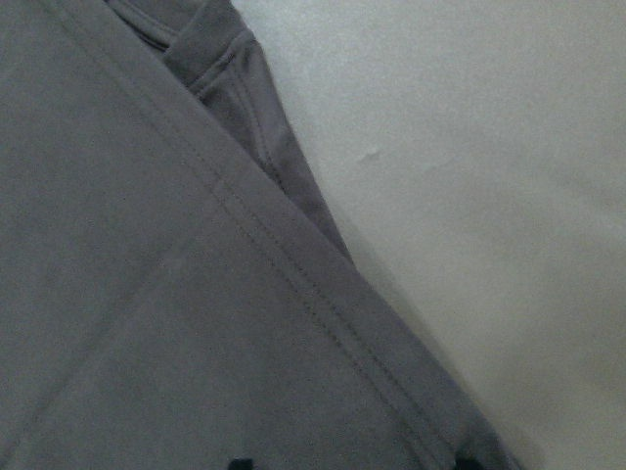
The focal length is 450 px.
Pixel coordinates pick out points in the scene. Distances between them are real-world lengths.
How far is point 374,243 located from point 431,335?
0.035m

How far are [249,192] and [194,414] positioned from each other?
82 mm

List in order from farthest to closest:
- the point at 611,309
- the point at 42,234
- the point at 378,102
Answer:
1. the point at 42,234
2. the point at 378,102
3. the point at 611,309

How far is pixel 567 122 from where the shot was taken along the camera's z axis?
13.9 cm

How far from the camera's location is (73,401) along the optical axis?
17.6 centimetres

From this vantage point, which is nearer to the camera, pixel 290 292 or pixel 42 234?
pixel 290 292

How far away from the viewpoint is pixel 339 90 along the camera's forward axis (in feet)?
0.518

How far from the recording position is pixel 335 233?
0.156 m

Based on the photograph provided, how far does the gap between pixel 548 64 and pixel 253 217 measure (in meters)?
0.107

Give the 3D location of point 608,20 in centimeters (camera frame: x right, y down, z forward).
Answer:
(9.0, -6.5, 13.8)

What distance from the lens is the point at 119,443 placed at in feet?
0.556

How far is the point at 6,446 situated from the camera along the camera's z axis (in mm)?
183

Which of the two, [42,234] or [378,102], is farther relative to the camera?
[42,234]

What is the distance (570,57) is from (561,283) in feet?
0.230

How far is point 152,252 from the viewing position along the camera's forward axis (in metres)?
0.170

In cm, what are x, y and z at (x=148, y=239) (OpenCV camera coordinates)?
(-6.3, 0.2, 17.1)

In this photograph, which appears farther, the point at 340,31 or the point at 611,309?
the point at 340,31

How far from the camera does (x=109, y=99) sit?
178mm

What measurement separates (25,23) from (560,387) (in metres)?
0.246

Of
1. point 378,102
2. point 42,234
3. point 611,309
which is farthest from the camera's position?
point 42,234

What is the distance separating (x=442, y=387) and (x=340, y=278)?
1.82 inches

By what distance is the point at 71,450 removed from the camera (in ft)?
0.573

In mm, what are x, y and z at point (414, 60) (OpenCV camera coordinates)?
(34, -58, 152)
